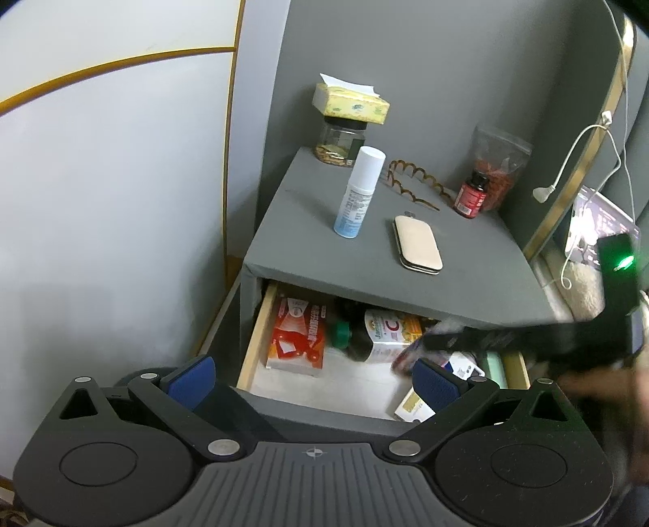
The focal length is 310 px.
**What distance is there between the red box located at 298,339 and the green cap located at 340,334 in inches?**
2.4 inches

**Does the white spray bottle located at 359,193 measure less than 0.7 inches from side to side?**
no

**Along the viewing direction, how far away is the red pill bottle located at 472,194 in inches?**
20.1 inches

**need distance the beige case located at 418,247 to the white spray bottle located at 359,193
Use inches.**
4.8 inches

